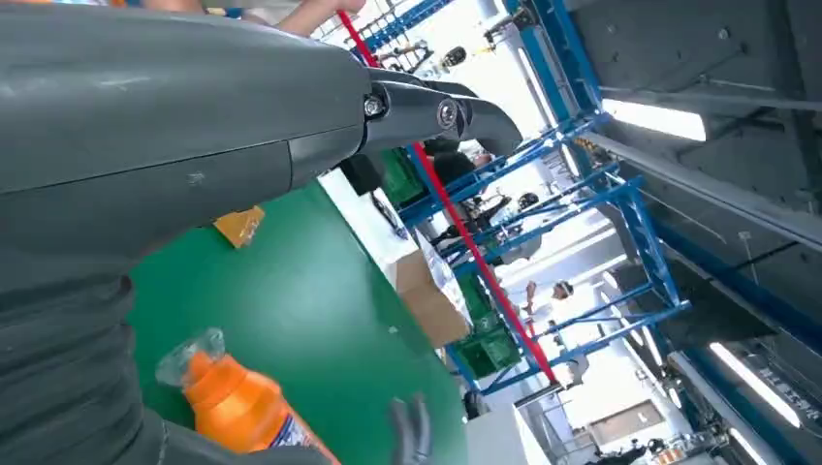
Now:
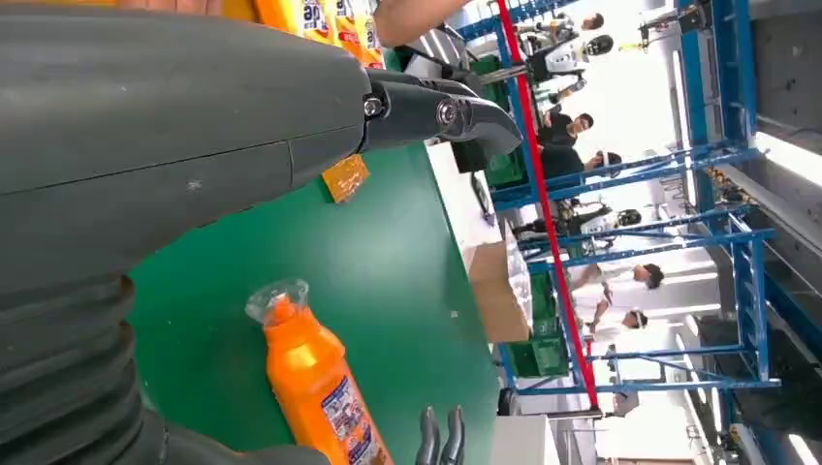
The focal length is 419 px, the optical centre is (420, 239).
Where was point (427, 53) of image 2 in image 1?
hidden
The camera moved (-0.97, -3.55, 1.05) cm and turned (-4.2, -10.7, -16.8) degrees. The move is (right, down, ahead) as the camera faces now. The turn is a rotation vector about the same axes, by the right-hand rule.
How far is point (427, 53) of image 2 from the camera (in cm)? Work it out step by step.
Same point in image 1: hidden, so can't triangulate
Depth ≈ 92.9 cm
